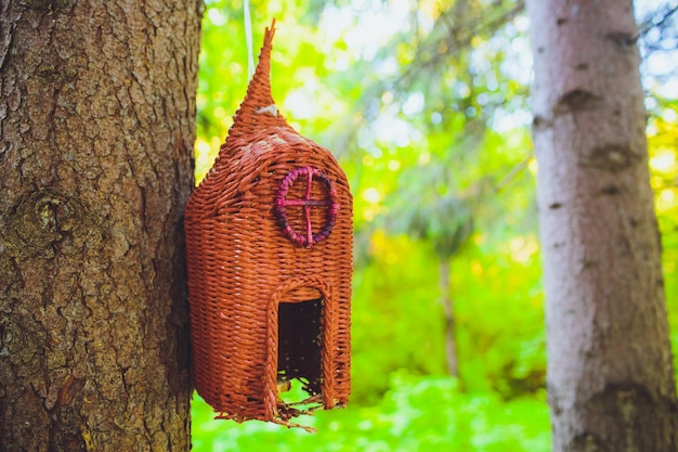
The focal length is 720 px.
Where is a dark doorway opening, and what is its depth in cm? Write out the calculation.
Location: (300, 350)
Edges: (298, 402), (301, 301)
Apparent span = √((301 − 298)² + (402 − 301)²) = 101 px
True span ≈ 10.4 cm
Distance from the camera = focal length × true span ÷ apparent span = 720 × 10.4 ÷ 101 = 74.1 cm
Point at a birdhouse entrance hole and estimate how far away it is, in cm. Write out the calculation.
Location: (300, 349)
Edges: (296, 415), (304, 279)
Apparent span = √((304 − 296)² + (415 − 279)²) = 136 px
True span ≈ 13.7 cm
Distance from the camera = focal length × true span ÷ apparent span = 720 × 13.7 ÷ 136 = 72.5 cm
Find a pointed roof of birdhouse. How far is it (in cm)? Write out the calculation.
Location: (257, 103)
Edges: (230, 153), (274, 18)
Apparent span = √((274 − 230)² + (153 − 18)²) = 142 px
True span ≈ 13.2 cm
Distance from the camera = focal length × true span ÷ apparent span = 720 × 13.2 ÷ 142 = 66.9 cm
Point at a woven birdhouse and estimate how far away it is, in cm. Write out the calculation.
Location: (270, 266)
Edges: (270, 28), (270, 418)
Apparent span = 418 − 28 = 390 px
True span ≈ 33.8 cm
Distance from the camera = focal length × true span ÷ apparent span = 720 × 33.8 ÷ 390 = 62.4 cm
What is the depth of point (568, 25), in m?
0.903
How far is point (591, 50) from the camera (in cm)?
88.8
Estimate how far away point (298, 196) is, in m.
0.629
